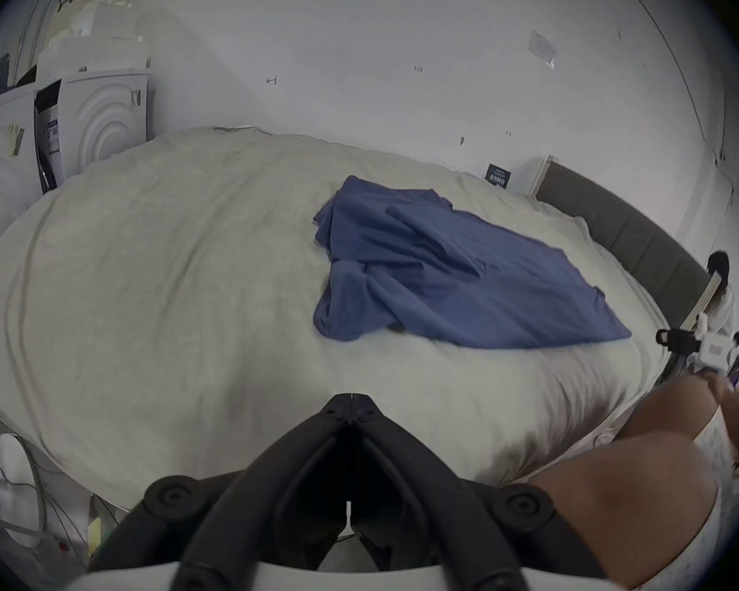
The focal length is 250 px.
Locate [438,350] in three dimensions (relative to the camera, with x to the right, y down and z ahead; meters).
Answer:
(0.063, 0.049, 0.221)

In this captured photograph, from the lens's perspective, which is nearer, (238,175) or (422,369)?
(422,369)

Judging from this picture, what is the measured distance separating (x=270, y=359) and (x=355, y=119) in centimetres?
118.4

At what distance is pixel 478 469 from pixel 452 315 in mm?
151

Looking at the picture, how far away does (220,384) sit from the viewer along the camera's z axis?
14.5cm

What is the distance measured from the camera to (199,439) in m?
0.118

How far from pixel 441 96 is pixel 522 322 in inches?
47.62

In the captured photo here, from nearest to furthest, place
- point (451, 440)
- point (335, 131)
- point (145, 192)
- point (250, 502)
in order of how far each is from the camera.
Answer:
point (250, 502) → point (451, 440) → point (145, 192) → point (335, 131)

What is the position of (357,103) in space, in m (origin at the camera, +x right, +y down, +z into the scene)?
(-0.042, -0.873, 0.934)

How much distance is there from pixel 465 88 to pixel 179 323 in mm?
1441

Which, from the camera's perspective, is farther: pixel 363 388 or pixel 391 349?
pixel 391 349

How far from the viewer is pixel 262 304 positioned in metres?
0.203

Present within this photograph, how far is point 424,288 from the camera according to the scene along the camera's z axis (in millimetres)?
272

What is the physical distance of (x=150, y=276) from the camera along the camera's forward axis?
0.597 ft

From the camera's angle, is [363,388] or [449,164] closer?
[363,388]

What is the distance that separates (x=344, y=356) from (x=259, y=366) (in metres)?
0.064

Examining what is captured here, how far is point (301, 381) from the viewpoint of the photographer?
0.166 meters

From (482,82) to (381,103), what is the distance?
560 millimetres

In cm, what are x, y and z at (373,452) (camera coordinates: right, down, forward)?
(0.2, 5.1, 7.2)

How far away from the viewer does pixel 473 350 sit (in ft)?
0.769

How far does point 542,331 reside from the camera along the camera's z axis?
0.272 m

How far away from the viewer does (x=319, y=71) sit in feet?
2.634

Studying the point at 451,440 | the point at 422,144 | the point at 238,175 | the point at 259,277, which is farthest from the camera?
the point at 422,144
